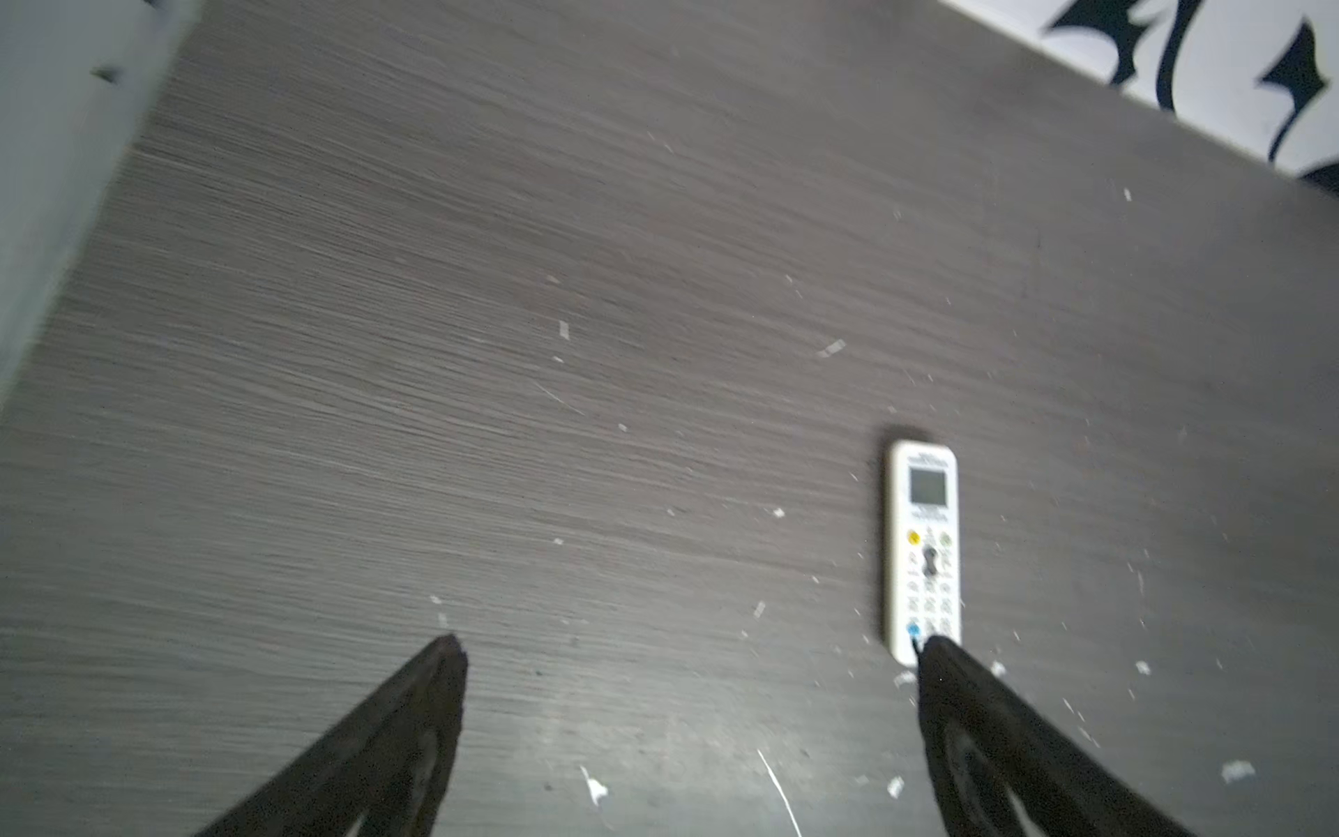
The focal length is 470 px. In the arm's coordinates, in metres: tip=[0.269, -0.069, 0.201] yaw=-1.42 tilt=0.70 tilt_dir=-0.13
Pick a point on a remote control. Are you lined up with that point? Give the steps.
Remote control: pixel (923, 608)
Where the gripper would land if lowered vertically: (605, 561)
Offset right in the image ≈ 0.207 m
Offset up in the image ≈ -0.034 m
Image right, in the arm's axes = (cos(yaw), sin(yaw)) = (cos(-1.42), sin(-1.42)) = (0.150, -0.989)
Image up, in the arm's axes = (-sin(yaw), cos(yaw)) = (0.989, 0.150)
Move = offset right × image right + offset up × image up = 0.207 × (0.150, -0.989) + (-0.034) × (0.989, 0.150) = (-0.003, -0.210) m
New position = tip + move = (0.269, -0.069) + (-0.003, -0.210) = (0.266, -0.279) m
Distance to move = √((-0.003)² + (-0.210)²) = 0.210 m
Lined up (within 0.02 m)? 0.210 ≥ 0.02, so no
